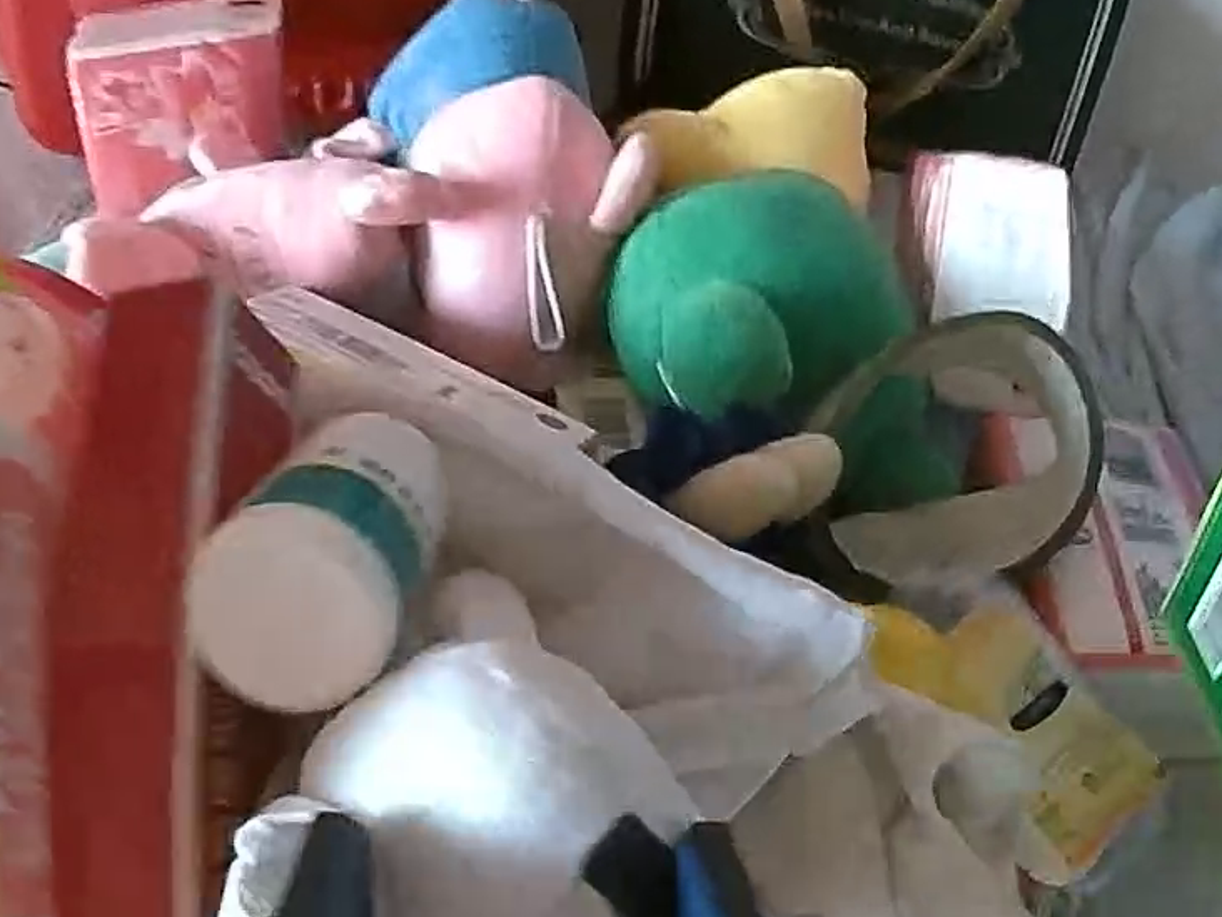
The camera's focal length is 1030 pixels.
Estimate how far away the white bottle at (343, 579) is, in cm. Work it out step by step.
True span ≈ 2.9 cm
Opposite edges: (253, 491), (401, 636)
Span in pixels = √((401 − 253)² + (636 − 491)²) = 207 px
Distance = focal length × true span / span in pixels = 1030 × 2.9 / 207 = 14.4 cm
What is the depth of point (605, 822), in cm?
11.9
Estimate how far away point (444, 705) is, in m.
0.124
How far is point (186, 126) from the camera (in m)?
0.373
